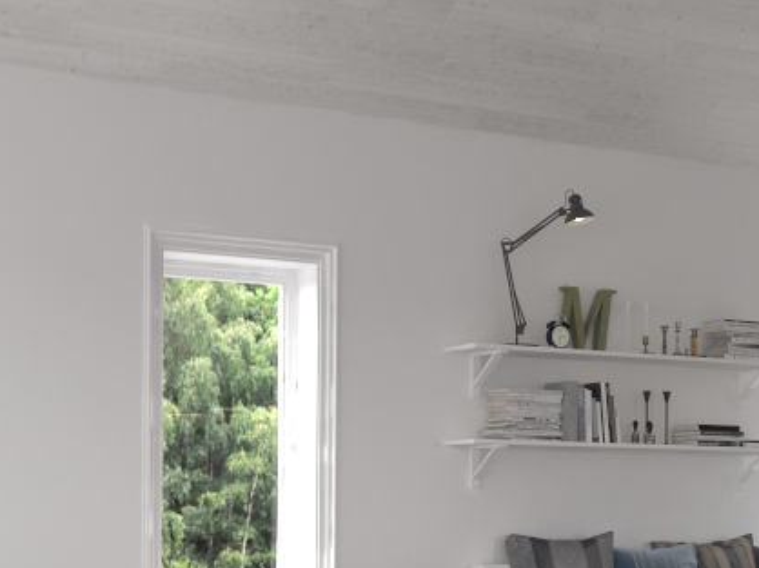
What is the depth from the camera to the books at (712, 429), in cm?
766.1
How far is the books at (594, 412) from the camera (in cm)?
733.2
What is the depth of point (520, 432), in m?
7.18
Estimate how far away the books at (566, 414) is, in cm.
725.6
